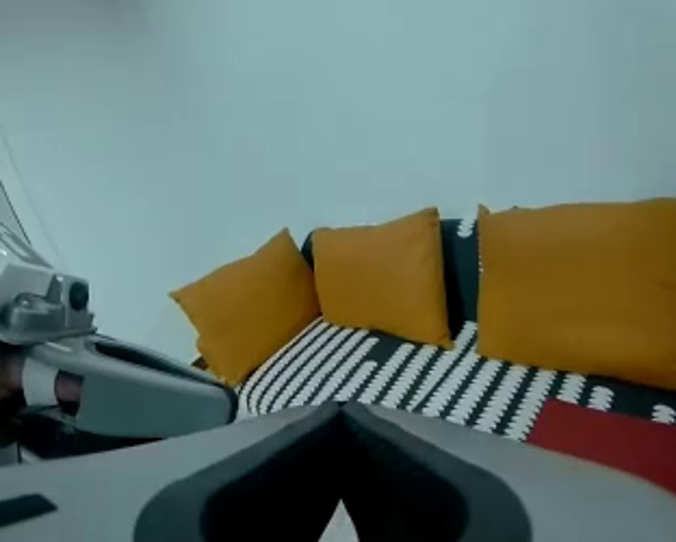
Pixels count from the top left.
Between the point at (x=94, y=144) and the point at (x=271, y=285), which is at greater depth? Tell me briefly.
The point at (x=94, y=144) sits farther back.
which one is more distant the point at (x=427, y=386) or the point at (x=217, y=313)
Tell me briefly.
Farther: the point at (x=217, y=313)
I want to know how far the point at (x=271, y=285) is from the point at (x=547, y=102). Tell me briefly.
I'd say 101.9 cm.
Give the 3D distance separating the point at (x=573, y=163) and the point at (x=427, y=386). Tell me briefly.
Around 65.1 cm, point to point.
